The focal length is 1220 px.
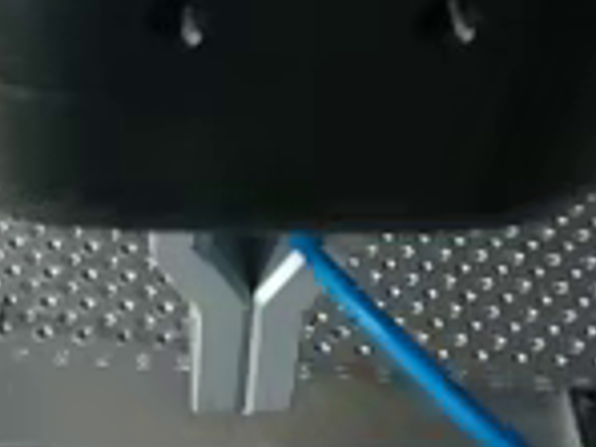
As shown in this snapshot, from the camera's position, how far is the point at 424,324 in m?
0.641

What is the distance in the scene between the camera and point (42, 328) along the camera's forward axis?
59.9 cm

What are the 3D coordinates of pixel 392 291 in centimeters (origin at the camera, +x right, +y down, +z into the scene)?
(4.9, 3.6, 65.5)

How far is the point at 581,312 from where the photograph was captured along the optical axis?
66.4 centimetres

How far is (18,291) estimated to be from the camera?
0.614 m

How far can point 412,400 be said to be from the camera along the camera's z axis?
60.4cm

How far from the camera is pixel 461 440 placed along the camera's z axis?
23.31 inches

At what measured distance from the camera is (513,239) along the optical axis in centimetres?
69.6

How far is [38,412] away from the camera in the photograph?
56.3cm

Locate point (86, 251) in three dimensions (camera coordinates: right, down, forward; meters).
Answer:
(-0.112, 0.015, 0.641)

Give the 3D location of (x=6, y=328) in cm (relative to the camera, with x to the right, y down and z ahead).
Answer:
(-14.5, 5.2, 59.6)

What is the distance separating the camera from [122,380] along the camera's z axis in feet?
1.919
